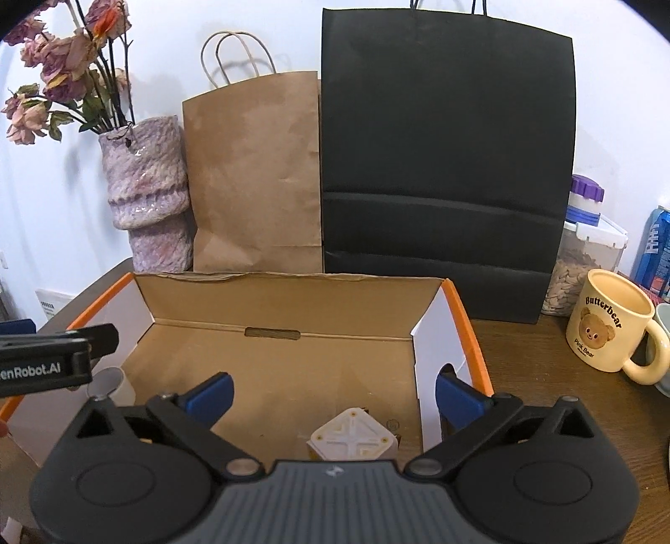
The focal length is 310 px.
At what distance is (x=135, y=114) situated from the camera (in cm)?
37.9

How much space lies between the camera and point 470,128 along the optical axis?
0.231 metres

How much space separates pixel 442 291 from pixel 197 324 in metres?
0.252

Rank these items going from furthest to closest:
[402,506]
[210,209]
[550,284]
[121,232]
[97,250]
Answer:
[97,250]
[121,232]
[210,209]
[550,284]
[402,506]

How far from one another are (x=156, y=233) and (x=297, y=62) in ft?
1.000

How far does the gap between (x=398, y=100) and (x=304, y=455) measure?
30.3cm

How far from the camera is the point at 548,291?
0.305 m

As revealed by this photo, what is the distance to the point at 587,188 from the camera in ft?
0.758

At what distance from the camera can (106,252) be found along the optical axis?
570 millimetres

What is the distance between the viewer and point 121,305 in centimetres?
27.1

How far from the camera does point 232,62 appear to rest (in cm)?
32.1

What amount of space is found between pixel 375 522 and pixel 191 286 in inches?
11.78

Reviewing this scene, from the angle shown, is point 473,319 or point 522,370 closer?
point 522,370

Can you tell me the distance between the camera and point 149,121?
0.978ft

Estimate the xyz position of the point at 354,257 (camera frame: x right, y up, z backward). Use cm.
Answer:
(1.8, 4.7, -32.5)

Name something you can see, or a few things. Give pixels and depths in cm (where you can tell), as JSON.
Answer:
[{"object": "cube", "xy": [352, 440], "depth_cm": 17.2}, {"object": "table", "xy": [545, 377], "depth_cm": 24.0}, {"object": "mug", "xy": [607, 318]}, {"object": "tape roll", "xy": [110, 383], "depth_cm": 22.5}]

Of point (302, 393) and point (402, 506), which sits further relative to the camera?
point (302, 393)

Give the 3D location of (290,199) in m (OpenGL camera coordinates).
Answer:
(-0.054, 0.120, -0.347)
